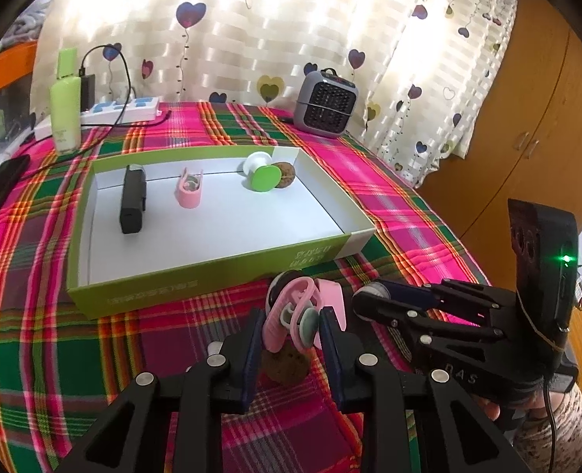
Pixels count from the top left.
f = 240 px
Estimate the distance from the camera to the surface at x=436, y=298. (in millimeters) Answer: Around 157 millimetres
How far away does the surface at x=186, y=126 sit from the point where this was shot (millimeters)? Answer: Around 334 millimetres
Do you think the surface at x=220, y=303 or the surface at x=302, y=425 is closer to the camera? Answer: The surface at x=302, y=425
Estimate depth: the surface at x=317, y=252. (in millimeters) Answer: Around 185 millimetres
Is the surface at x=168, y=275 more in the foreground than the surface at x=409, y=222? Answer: Yes
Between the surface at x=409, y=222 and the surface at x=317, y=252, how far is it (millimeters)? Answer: Around 202 millimetres
